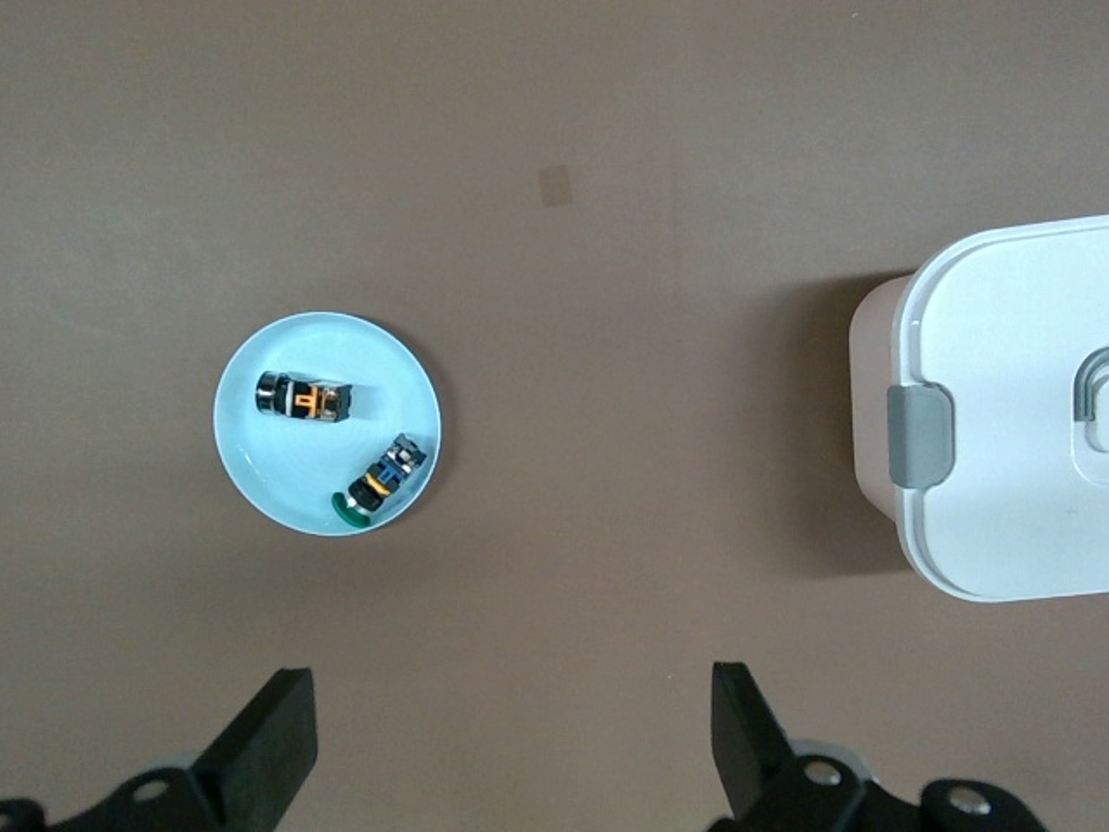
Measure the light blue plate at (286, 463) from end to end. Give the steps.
True size ~ 18.8 cm
Edge pixels: (214, 423), (441, 423)
Size in the image = 441 - 214 = 227 px
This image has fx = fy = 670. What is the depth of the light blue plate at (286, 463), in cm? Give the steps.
Depth = focal length * true size / size in the image = 670 * 18.8 / 227 = 55.5 cm
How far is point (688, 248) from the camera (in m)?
0.544
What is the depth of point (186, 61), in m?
0.521
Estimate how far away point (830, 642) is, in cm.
59.6
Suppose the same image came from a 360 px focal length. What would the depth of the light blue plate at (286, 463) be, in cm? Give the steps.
Depth = focal length * true size / size in the image = 360 * 18.8 / 227 = 29.8 cm
